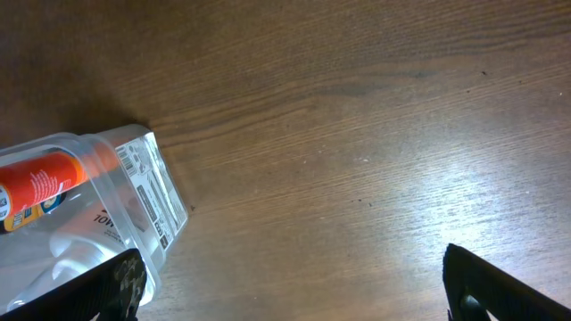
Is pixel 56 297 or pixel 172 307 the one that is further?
pixel 172 307

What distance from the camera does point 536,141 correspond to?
0.25 meters

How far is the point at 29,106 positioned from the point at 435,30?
0.37 meters

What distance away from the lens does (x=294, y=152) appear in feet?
0.89

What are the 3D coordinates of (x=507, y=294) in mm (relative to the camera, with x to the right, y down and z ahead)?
(50, 30, 64)

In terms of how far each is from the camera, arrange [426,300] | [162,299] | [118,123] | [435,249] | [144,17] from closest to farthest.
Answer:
[144,17] < [118,123] < [435,249] < [426,300] < [162,299]

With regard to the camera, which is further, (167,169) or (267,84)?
(167,169)

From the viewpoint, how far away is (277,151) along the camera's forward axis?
0.890 feet

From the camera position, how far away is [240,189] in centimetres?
28.6

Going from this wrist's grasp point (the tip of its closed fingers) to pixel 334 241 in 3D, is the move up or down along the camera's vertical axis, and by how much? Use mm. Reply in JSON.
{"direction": "down", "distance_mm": 49}

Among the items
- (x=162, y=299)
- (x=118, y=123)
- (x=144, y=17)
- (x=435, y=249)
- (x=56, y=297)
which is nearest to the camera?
(x=56, y=297)

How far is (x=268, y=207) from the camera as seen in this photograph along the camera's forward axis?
290 millimetres

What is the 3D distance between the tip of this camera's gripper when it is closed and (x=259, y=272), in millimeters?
239

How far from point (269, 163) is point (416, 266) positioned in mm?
188

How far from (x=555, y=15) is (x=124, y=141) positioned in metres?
0.35

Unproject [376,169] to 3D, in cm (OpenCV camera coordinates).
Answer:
(8.7, 1.0, 27.1)

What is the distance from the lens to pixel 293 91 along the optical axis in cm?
25.4

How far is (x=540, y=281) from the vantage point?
29.8 centimetres

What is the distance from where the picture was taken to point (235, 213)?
0.29 meters

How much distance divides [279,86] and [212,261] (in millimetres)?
200

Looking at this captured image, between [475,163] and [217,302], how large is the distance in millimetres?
308

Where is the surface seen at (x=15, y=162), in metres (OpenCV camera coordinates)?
(-0.160, 0.002, 0.172)

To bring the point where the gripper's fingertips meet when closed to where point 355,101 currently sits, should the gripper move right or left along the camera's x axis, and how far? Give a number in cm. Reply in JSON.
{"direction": "right", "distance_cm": 6.4}

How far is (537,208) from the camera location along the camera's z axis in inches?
10.75

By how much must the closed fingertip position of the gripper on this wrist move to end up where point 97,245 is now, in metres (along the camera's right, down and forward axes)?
(-0.126, 0.024, 0.100)

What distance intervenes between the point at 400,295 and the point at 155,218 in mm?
265

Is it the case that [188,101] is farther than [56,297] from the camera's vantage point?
Yes
